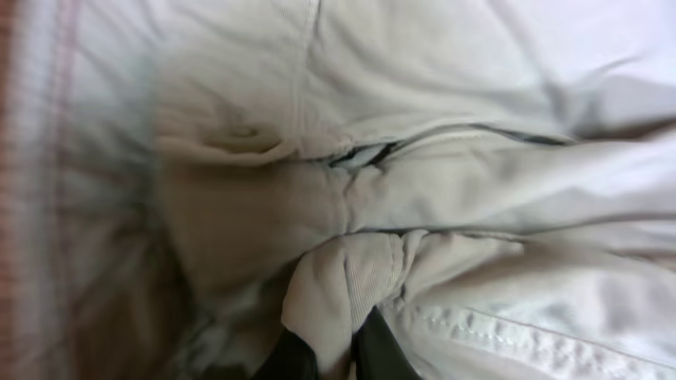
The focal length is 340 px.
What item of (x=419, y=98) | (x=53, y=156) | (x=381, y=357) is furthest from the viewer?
(x=419, y=98)

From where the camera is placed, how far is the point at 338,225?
0.122 m

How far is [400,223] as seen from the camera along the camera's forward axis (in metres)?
0.132

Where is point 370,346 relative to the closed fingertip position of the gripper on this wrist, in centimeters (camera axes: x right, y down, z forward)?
(0.7, -0.4, -3.0)

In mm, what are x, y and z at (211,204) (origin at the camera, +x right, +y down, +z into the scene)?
(-42, 4, 114)

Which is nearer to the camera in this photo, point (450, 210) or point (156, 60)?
point (156, 60)

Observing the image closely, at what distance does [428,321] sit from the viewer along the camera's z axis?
0.132 meters

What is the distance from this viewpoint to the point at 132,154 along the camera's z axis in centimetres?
11.1

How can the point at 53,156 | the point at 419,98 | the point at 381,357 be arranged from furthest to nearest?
the point at 419,98 → the point at 53,156 → the point at 381,357

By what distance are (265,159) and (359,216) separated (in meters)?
0.039

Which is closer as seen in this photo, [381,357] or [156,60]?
[381,357]

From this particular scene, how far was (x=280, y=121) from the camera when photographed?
0.399ft

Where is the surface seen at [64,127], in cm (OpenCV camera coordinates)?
(-8.3, -1.9, 10.2)

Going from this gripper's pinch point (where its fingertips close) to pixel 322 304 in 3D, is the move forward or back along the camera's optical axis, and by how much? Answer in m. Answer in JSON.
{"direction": "back", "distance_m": 0.017}

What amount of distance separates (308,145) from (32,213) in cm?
8.5

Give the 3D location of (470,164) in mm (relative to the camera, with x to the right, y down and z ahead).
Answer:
(54, -11, 140)

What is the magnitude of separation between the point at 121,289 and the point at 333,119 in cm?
9.0

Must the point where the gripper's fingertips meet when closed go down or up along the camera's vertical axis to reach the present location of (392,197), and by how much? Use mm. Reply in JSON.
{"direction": "up", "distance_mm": 31}

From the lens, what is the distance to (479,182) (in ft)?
0.458

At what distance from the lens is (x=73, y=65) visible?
104 mm

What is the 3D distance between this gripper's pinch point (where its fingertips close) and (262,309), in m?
0.031

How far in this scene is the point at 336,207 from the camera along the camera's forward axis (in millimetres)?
123

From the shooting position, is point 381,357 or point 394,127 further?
point 394,127

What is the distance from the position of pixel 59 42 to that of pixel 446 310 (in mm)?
160

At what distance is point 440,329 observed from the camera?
0.436ft

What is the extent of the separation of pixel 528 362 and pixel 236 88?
160mm

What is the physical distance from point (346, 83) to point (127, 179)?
81 millimetres
